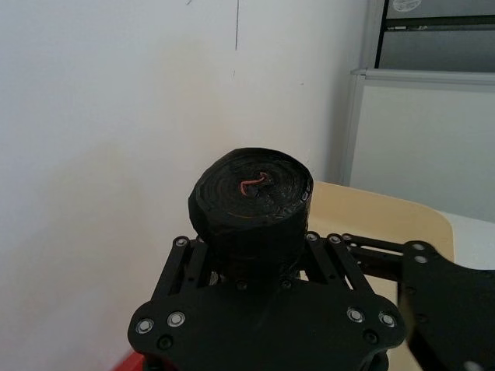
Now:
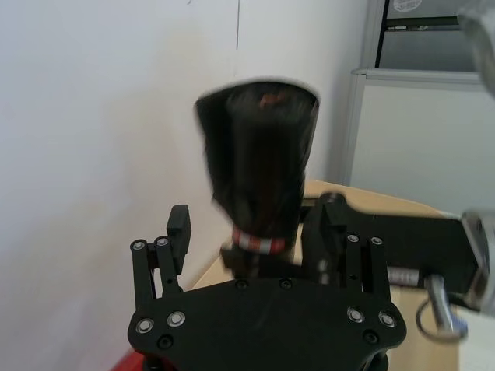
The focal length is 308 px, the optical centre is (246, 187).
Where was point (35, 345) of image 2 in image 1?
[36, 345]
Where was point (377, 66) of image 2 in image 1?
[376, 66]
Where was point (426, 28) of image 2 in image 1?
[425, 28]
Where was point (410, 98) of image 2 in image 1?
[409, 98]
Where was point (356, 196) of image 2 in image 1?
[355, 197]
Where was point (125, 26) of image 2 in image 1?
[125, 30]
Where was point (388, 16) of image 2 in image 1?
[388, 16]
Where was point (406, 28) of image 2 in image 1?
[406, 28]
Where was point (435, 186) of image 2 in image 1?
[434, 186]
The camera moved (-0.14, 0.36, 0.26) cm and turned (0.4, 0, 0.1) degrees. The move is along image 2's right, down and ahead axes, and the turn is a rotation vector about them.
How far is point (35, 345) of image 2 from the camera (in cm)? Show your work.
Same point in image 1: (36, 345)
Lens distortion: small
Without the rotation = (36, 345) rotated by (-0.4, 0, -0.1) degrees = (36, 348)
Disparity in y = 348 - 345 = 3 px, too small to triangulate
Depth by eye ≈ 20.5 cm
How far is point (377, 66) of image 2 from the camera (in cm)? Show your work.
Same point in image 1: (376, 66)
Lens distortion: small
Without the rotation = (376, 66) rotated by (-0.4, 0, -0.1) degrees = (375, 68)
Disparity in x = 375 - 377 = -2 px, too small to triangulate
Depth by eye ≈ 72.6 cm
